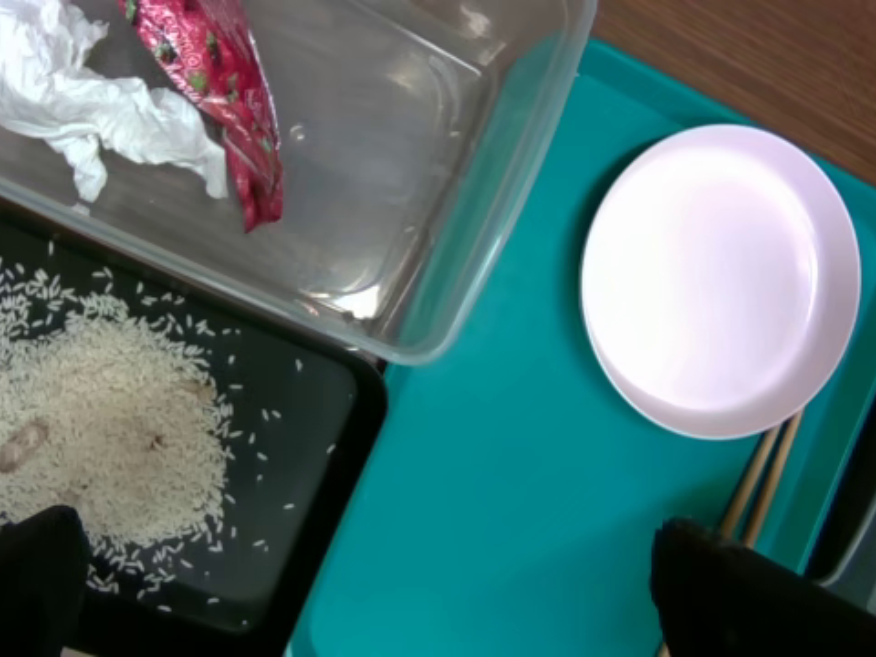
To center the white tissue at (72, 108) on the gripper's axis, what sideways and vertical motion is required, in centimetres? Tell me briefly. Shift 13.9cm to the left and 4.5cm up.
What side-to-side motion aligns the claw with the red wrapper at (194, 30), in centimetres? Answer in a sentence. Seen from the wrist camera, the red wrapper at (194, 30) is offset from the fingertips by 8.6cm to the left.
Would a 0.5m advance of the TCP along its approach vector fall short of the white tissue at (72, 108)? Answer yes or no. No
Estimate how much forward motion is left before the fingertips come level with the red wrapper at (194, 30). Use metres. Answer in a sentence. The red wrapper at (194, 30) lies ahead of the gripper tips, along the gripper axis, by 0.245m.
